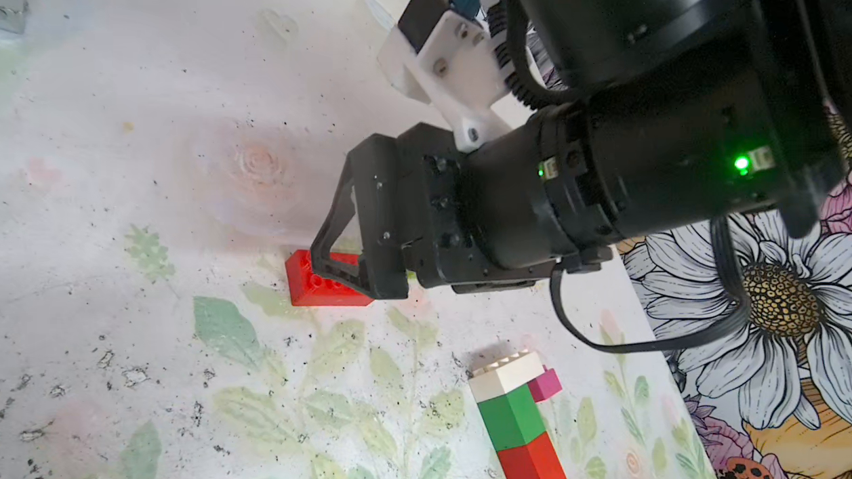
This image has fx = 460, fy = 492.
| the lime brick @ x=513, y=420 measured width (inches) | 1.7 |
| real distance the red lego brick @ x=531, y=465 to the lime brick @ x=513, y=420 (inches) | 1.3 |
